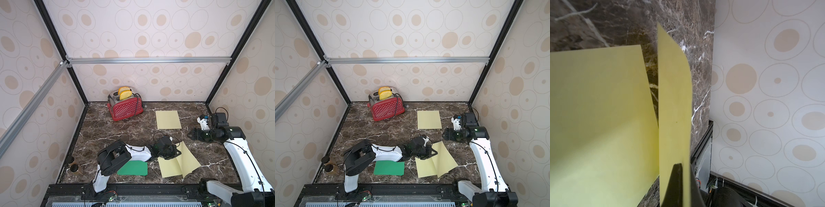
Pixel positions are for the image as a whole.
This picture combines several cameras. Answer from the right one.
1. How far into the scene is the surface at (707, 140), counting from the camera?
That's 48.2 centimetres.
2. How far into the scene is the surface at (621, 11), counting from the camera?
That's 11.2 centimetres.
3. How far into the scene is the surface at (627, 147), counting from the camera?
That's 13.8 centimetres.
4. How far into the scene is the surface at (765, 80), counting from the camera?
That's 41.6 centimetres.
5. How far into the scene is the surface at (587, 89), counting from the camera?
That's 9.4 centimetres.
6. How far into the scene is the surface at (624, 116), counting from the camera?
That's 12.9 centimetres.
